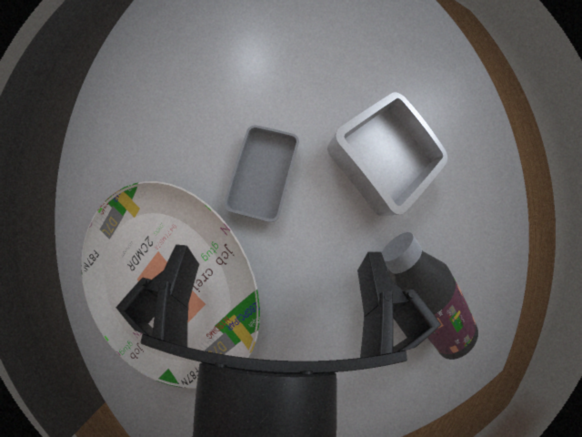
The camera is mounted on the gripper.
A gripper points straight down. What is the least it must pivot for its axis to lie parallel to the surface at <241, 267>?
approximately 57 deg

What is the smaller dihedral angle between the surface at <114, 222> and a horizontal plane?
approximately 24 deg

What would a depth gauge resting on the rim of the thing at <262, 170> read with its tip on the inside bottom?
approximately 8 millimeters

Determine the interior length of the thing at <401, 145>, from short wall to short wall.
approximately 77 millimeters

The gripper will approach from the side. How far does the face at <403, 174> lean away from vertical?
approximately 90 deg

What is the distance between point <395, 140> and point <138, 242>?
approximately 244 millimeters

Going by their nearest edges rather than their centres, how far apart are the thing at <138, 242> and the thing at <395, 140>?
approximately 95 millimeters

